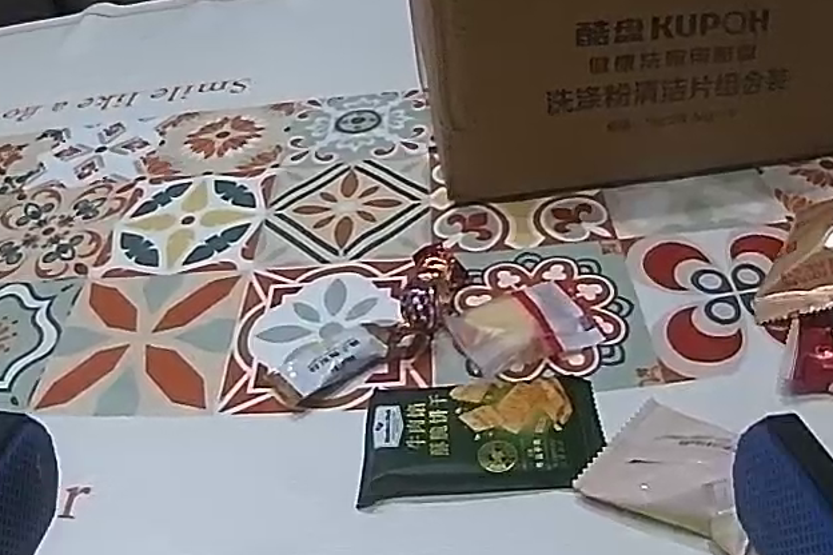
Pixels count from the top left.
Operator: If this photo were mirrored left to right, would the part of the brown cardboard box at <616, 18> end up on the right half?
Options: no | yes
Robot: no
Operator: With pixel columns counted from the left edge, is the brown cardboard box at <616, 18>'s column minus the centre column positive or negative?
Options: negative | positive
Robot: positive
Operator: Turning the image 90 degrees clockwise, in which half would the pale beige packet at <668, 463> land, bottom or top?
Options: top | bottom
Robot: bottom
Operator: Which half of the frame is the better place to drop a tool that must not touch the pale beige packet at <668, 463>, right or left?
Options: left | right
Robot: left
